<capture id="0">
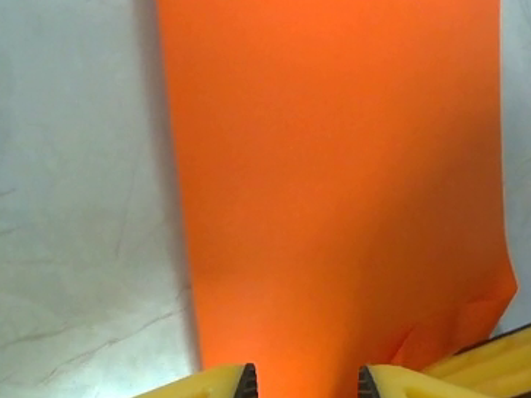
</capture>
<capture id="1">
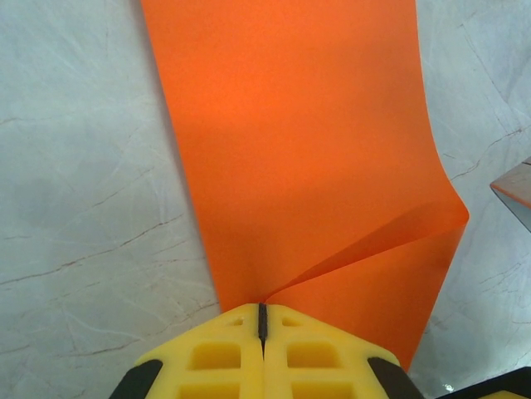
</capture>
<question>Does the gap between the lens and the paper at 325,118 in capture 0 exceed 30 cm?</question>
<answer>nope</answer>
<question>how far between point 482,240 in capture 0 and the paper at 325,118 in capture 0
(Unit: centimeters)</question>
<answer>around 6.5 cm</answer>
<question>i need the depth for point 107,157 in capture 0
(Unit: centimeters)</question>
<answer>around 10.6 cm</answer>
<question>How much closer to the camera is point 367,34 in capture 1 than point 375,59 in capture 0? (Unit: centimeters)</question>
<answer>2.0 cm</answer>
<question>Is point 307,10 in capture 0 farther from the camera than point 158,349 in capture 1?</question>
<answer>yep</answer>
